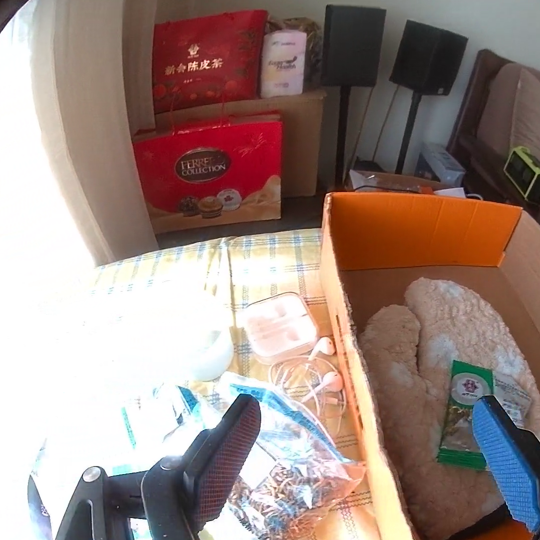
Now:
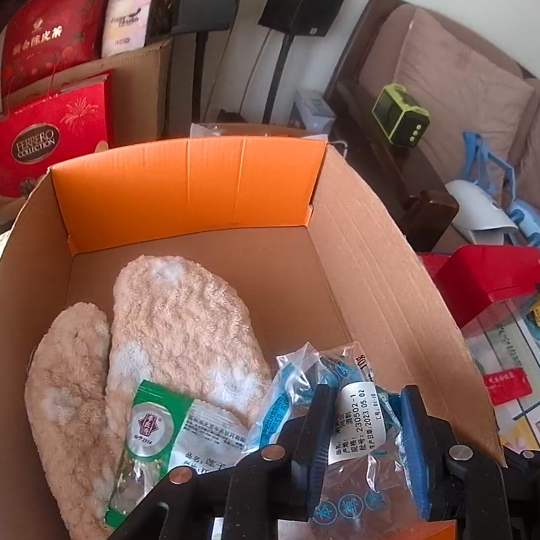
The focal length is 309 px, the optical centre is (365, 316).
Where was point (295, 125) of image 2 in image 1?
[426, 176]
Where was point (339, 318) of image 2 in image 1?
[537, 333]
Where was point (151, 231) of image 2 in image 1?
[402, 260]
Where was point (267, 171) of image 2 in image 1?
[490, 227]
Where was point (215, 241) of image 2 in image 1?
[448, 274]
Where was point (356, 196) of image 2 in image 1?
out of view
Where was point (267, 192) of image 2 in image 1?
[486, 242]
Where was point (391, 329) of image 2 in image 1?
out of view
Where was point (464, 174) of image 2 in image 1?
out of view
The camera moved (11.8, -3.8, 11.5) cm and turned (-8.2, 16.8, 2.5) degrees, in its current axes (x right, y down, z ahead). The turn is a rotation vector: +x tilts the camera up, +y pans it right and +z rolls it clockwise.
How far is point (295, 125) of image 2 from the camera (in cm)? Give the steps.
Same point in image 1: (426, 176)
Lens distortion: too large to triangulate
Depth by eye: about 80.8 cm
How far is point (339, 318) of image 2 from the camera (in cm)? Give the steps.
Same point in image 1: (537, 333)
Lens distortion: too large to triangulate
Depth by eye: about 24.7 cm
